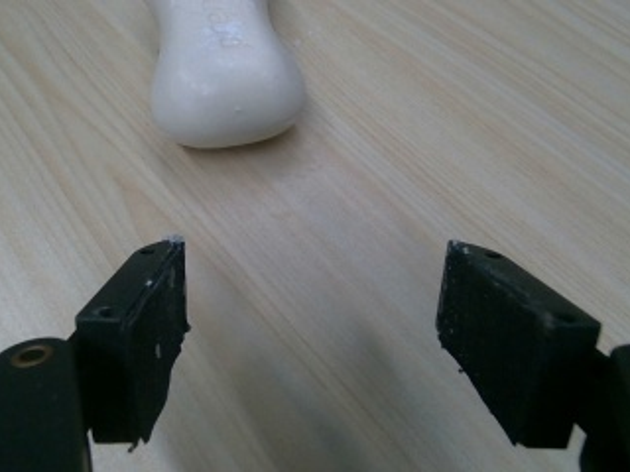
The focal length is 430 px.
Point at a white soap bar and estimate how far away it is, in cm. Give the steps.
Position in the image: (229, 95)
Endpoints: (154, 75), (298, 67)
Apparent size = sqrt((298 - 154)^2 + (75 - 67)^2) = 144 px
Real size: about 4.6 cm
Depth = focal length * real size / apparent size = 430 * 4.6 / 144 = 13.7 cm
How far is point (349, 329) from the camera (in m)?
0.130
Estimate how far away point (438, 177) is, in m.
0.151
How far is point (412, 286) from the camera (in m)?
0.136
